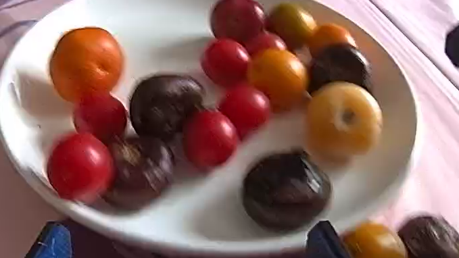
If the camera panned right, would the red tomato near (79, 164)'s distance from the centre of the view grow? Yes.
Tapping the orange near (84, 61) on its right edge sends it which way, toward the centre or away from the centre of the image? Away from the centre.
Is the pixel column number of the red tomato near (79, 164) lower than that of the image's centre column? Yes.
Suppose you trimmed away the right half of the picture. Would most of the orange near (84, 61) remain? Yes.
Would a gripper starting at the left edge of the image have more or less risk of hitting the white plate near (153, 10) than one at the right edge? More.
Left or right: which direction should I push the white plate near (153, 10) to widen its gap from the photo's centre line? Left.
